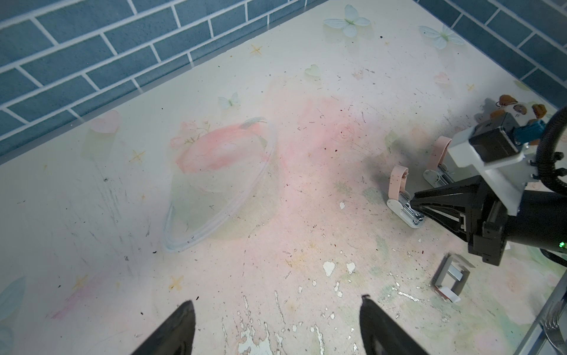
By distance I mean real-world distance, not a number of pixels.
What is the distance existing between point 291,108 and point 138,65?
0.31m

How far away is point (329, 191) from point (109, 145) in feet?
1.32

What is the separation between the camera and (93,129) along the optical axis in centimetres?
36.7

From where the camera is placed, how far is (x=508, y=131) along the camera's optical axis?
0.18 meters

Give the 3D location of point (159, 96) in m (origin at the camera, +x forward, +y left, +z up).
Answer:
(0.398, 0.233, 0.182)

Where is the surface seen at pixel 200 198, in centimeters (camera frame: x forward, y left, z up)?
(33.6, 12.7, -0.8)

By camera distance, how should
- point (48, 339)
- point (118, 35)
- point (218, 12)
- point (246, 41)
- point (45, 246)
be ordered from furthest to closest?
point (246, 41) → point (218, 12) → point (118, 35) → point (45, 246) → point (48, 339)

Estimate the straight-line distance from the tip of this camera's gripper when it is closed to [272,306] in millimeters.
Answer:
222

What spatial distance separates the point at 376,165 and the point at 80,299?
20.14 inches

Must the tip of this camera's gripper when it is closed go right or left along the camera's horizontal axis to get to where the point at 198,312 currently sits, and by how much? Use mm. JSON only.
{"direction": "left", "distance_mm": 110}

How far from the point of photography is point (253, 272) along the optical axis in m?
0.30

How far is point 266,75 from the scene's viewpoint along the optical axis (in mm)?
429

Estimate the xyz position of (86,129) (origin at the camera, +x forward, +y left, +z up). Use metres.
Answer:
(0.366, 0.348, 0.112)

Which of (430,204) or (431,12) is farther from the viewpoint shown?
(431,12)

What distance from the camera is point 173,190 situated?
1.111 feet

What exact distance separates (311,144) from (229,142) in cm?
15.7

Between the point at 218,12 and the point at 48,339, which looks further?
the point at 218,12

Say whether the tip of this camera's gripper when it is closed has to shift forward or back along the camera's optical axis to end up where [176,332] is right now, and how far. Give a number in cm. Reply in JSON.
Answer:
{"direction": "back", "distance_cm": 1.9}

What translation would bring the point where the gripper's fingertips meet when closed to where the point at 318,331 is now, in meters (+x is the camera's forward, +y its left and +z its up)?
(0.190, -0.062, -0.132)

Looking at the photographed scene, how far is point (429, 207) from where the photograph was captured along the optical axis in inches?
11.10

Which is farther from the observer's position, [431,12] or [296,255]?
[431,12]

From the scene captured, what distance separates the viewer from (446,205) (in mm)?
257

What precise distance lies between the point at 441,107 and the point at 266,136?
38.1cm

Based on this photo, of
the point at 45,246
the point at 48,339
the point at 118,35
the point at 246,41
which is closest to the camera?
the point at 48,339

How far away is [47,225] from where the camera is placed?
1.023 ft

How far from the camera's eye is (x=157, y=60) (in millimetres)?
408

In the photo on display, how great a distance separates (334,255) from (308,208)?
0.265ft
